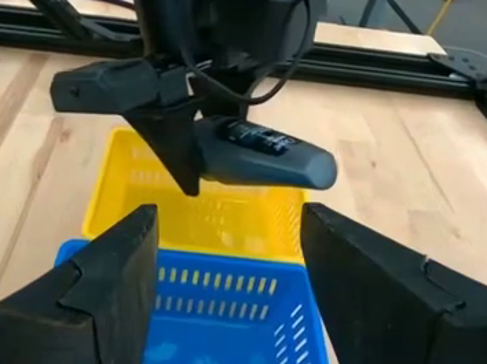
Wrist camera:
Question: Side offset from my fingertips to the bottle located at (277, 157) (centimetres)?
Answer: Approximately 4.1 centimetres to the right.

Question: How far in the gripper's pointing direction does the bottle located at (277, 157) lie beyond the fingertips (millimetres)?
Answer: Estimated 135 millimetres.

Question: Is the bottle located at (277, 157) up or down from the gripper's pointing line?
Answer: Move the gripper down.

